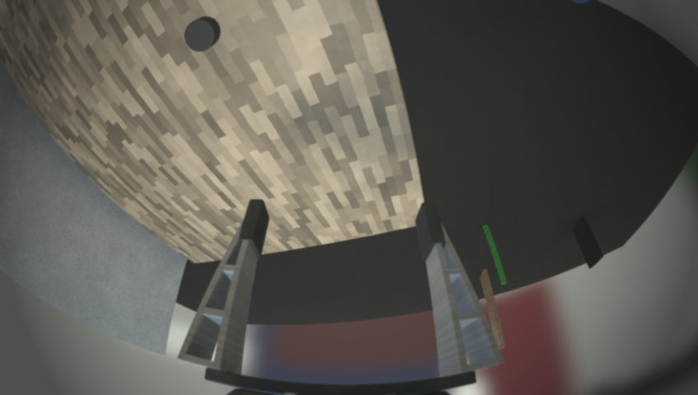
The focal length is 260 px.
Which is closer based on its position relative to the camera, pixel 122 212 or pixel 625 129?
pixel 122 212

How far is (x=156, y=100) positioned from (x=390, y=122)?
1.018 ft

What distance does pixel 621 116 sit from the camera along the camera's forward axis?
0.993 metres

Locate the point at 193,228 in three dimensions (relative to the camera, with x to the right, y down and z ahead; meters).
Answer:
(-0.337, 0.067, 0.479)

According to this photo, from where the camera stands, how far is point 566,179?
1499 mm

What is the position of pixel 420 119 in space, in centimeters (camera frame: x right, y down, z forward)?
(34.8, -38.0, 117.5)

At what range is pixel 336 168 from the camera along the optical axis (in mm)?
361

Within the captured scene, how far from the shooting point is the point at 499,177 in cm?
148.4

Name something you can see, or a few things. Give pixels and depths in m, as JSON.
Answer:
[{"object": "cap", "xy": [202, 34], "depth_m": 0.188}]

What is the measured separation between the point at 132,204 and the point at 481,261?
9.501 feet

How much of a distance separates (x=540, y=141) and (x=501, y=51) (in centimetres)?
69.9

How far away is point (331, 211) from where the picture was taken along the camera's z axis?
17.19 inches

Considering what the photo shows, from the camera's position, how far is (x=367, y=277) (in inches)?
103.31

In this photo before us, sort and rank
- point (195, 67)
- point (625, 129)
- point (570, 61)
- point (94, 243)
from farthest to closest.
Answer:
point (625, 129), point (570, 61), point (94, 243), point (195, 67)

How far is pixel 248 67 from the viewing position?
0.239 metres

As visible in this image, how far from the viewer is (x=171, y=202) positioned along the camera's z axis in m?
0.412

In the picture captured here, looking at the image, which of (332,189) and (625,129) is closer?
(332,189)

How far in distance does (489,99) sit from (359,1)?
45.18 inches
